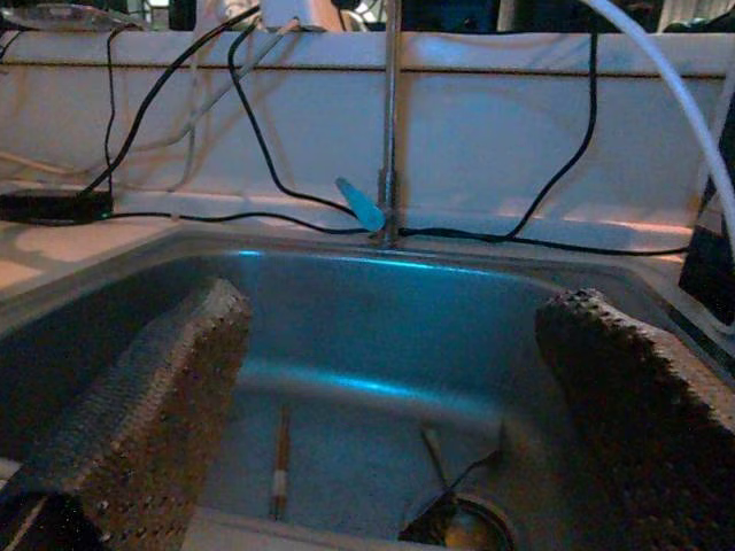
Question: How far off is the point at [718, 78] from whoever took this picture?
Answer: 45.1 cm.

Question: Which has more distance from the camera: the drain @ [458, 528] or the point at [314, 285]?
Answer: The point at [314, 285].

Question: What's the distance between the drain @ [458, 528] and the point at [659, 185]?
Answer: 41.9 cm.

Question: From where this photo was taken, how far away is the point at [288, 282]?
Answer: 54.0 cm.

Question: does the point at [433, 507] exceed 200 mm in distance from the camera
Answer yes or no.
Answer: Yes.

